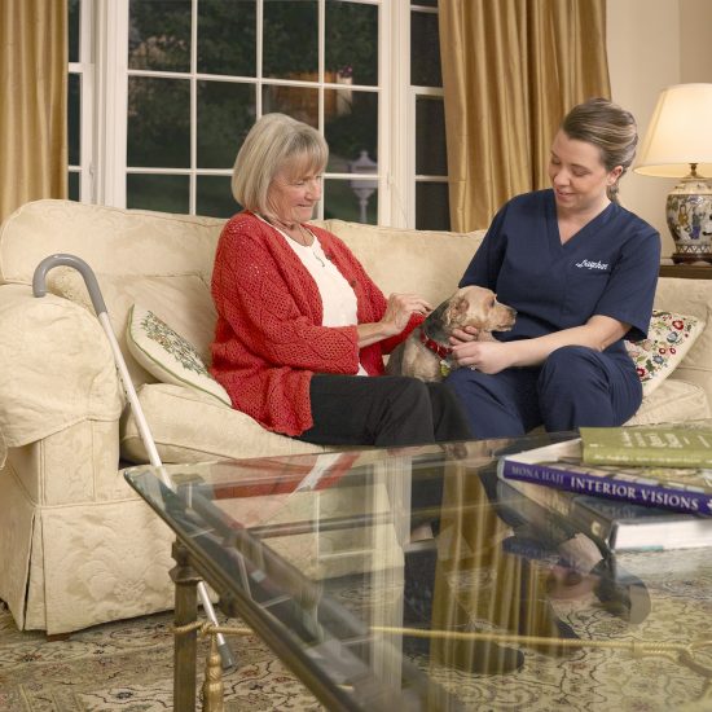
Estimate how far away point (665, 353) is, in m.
2.979
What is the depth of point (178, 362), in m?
2.424
